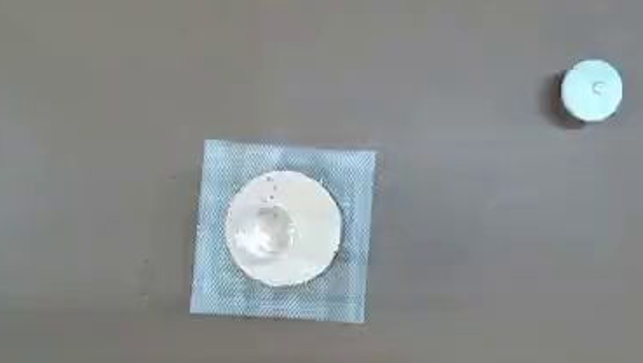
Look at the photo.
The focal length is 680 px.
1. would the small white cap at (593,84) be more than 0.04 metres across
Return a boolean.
true
